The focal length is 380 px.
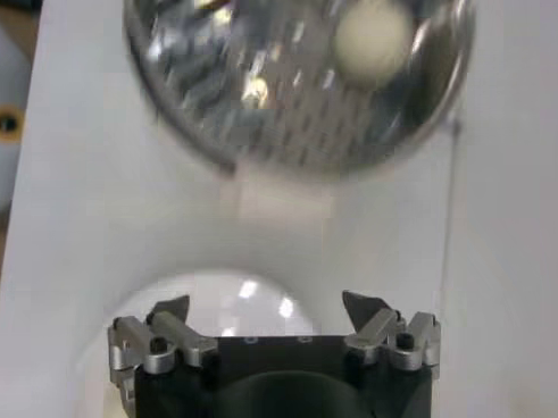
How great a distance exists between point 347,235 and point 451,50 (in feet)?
0.871

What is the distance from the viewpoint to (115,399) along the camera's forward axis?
0.415 m

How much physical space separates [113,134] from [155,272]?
17.5 centimetres

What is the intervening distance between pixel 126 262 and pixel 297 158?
243 millimetres

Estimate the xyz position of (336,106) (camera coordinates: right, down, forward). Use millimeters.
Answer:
(56, -101, 375)

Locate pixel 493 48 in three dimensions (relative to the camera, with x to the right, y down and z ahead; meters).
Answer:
(0.333, -0.250, 0.608)

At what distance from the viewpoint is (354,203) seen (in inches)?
21.24

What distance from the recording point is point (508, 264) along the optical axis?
60.0cm

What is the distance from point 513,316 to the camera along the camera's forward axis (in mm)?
596

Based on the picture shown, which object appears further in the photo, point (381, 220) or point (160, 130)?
point (381, 220)

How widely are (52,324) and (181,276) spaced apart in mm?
156

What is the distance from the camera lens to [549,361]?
1.986ft

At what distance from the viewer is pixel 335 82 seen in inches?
14.78

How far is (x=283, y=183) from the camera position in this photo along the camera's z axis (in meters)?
0.294

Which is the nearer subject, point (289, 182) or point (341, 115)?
point (289, 182)

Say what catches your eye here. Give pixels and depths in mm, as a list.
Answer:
- baozi [373,34]: 336 mm
- steamer [272,115]: 352 mm
- plate [216,298]: 457 mm

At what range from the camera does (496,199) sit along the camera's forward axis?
59.6 cm

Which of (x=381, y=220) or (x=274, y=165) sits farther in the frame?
(x=381, y=220)
